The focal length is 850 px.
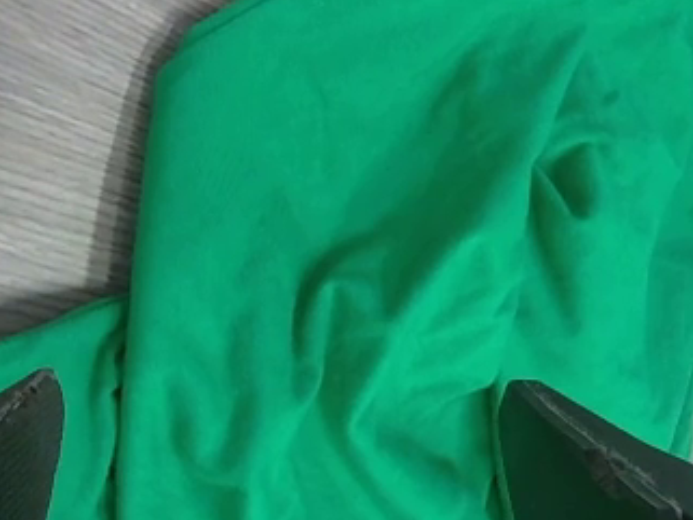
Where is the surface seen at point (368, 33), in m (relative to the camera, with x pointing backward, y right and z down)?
(-0.258, 0.006, -0.068)

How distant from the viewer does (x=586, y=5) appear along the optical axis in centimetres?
30.3

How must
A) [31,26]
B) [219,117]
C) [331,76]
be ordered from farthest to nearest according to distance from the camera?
[331,76], [219,117], [31,26]

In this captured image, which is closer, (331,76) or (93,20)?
(93,20)

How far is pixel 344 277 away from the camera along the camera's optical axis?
267 millimetres

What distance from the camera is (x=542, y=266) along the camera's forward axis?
0.31 metres

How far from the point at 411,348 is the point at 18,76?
0.15 meters

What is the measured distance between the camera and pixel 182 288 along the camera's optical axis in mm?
229

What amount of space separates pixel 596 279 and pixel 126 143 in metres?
0.18

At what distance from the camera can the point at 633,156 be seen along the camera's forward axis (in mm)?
325

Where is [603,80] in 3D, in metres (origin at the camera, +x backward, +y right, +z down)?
(-0.318, 0.094, -0.066)

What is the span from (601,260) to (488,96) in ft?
0.26

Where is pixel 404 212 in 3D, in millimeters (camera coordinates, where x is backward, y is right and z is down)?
(-275, 18, -15)

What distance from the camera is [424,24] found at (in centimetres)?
26.9

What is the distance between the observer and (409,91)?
0.27m

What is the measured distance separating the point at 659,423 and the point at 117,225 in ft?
0.85

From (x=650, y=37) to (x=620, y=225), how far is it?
0.245 ft

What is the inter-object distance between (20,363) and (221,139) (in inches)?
3.15

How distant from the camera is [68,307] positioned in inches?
8.93

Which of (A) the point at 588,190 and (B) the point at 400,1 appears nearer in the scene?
(B) the point at 400,1

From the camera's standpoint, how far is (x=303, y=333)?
0.851 feet

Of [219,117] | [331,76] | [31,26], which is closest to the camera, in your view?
[31,26]

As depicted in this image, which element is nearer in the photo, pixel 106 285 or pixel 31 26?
pixel 31 26
